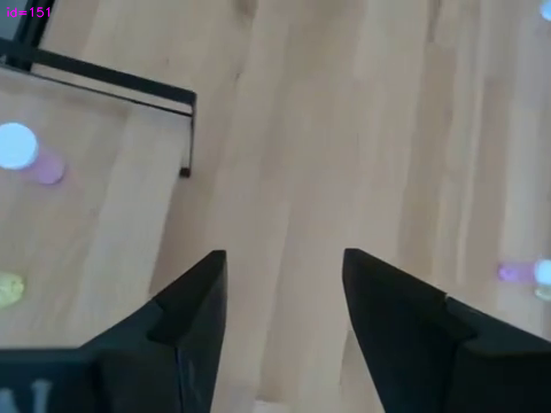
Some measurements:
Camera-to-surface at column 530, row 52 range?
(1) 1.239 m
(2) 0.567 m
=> 2
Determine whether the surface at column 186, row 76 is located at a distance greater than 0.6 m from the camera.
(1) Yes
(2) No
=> 2
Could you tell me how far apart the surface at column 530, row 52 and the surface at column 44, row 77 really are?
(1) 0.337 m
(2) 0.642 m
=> 2
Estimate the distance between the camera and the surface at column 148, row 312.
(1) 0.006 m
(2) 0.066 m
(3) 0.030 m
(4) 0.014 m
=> 2
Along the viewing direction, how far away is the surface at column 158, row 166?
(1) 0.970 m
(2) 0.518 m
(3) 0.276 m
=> 3
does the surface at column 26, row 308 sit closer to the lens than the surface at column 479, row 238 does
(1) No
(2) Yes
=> 2
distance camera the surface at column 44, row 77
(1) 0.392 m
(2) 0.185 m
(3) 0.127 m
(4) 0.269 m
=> 4
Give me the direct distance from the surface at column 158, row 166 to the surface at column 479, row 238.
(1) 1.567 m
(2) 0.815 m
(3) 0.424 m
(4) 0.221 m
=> 3
